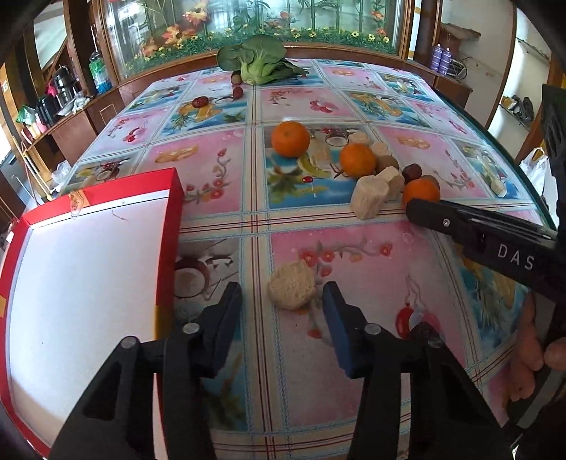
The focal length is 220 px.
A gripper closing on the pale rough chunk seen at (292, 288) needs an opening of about 0.028 m.
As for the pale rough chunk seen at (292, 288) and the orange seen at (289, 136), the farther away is the orange.
